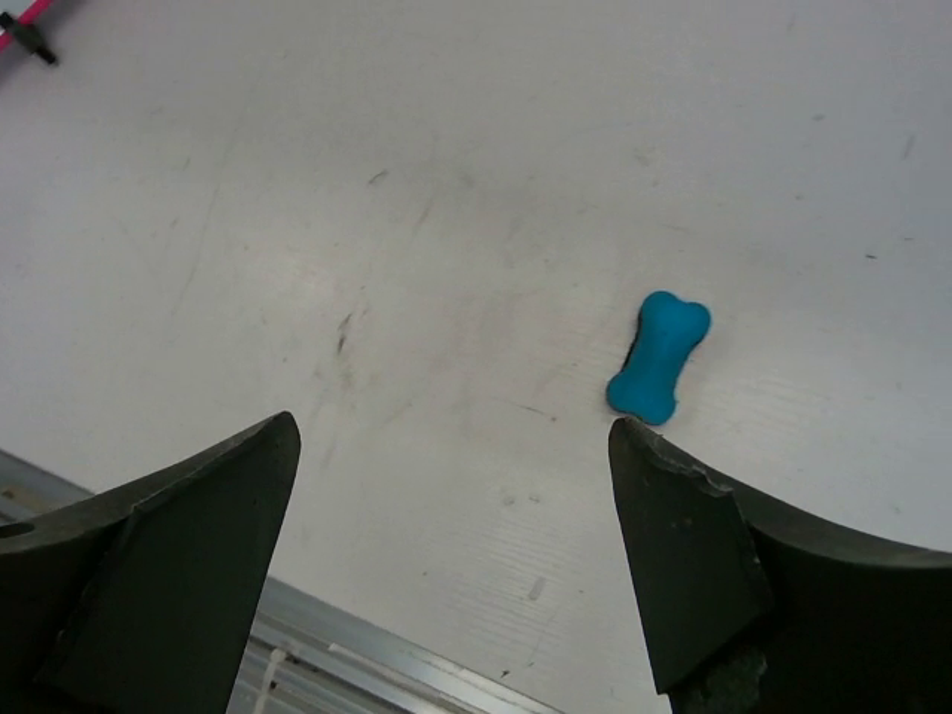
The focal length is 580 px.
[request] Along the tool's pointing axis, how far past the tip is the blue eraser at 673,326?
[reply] About 14.0 centimetres
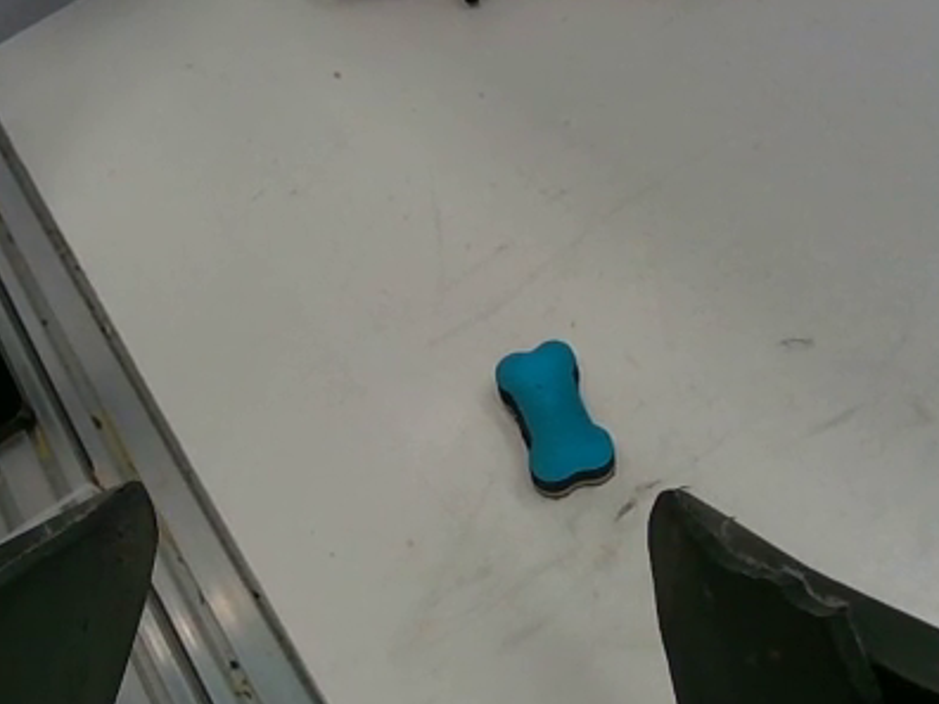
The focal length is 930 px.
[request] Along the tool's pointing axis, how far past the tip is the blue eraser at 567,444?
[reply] About 17.2 centimetres
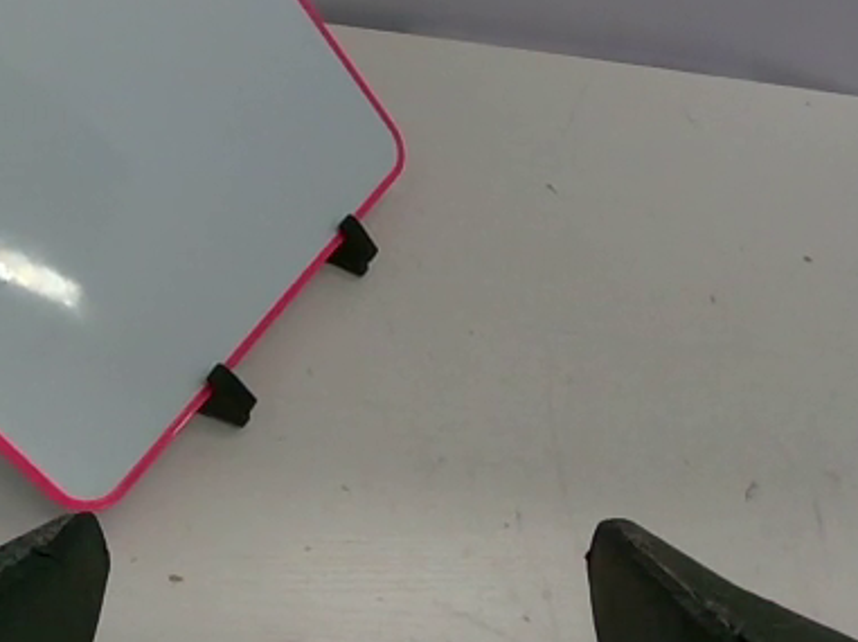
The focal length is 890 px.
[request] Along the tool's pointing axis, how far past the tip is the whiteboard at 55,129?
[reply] About 32.7 centimetres
